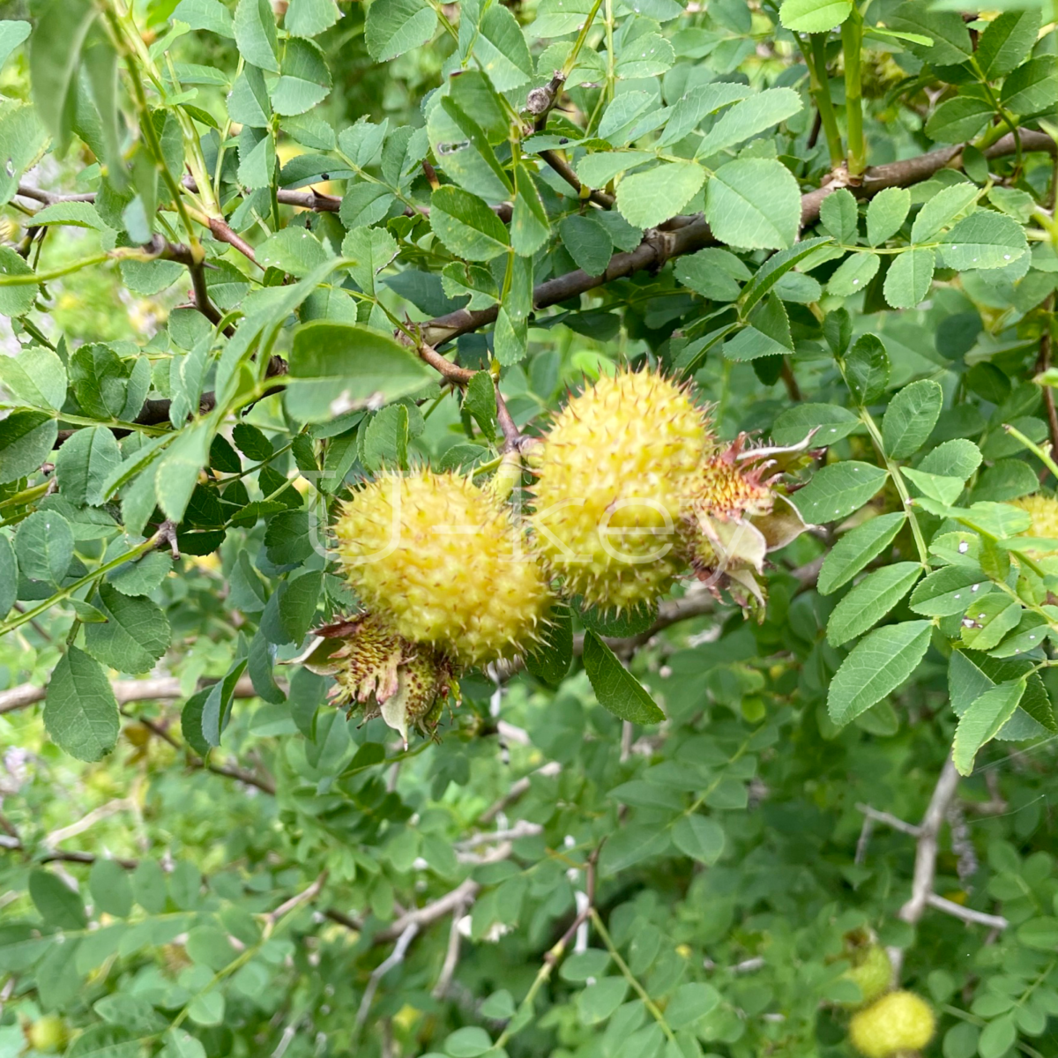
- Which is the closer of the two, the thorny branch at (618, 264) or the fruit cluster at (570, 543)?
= fruit cluster
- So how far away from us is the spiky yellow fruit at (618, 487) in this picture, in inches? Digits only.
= 8.3
